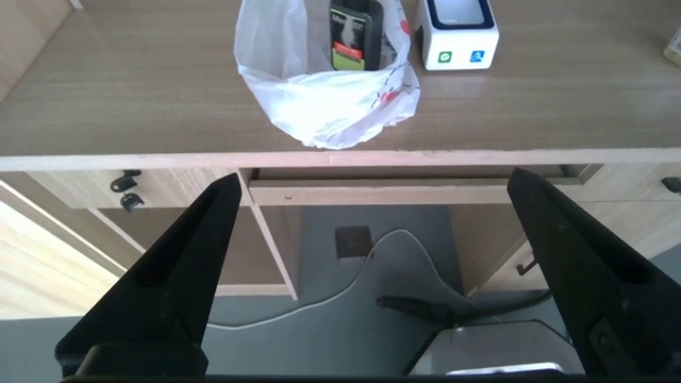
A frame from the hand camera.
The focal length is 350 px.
the point at column 397, row 295-the bag seen at column 318, row 96 closer to camera:
the bag seen at column 318, row 96
farther-by the point at column 235, row 80 vs the point at column 367, row 137:
96 millimetres
range to the point at column 343, row 268:
1061 millimetres
nearest to cam (the point at column 239, row 150|the point at column 286, row 179):
the point at column 239, row 150
lens-to-point at column 20, row 151 distance:
422 millimetres
